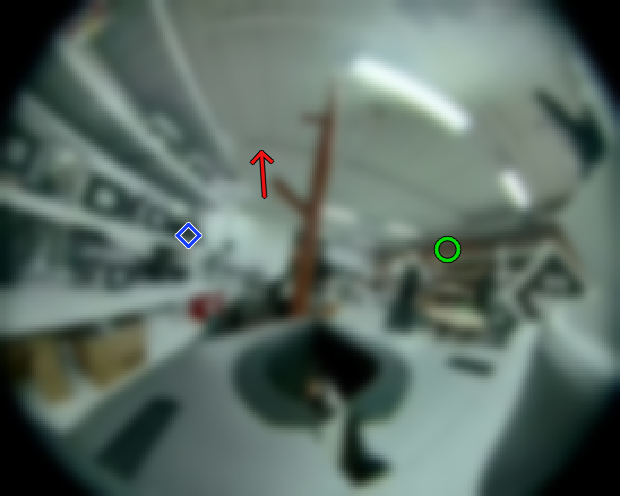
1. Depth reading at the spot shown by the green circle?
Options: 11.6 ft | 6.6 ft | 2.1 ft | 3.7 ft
11.6 ft
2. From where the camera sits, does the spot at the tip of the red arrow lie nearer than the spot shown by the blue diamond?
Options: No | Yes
No
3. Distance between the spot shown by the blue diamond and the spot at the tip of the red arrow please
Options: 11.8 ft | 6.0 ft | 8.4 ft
6.0 ft
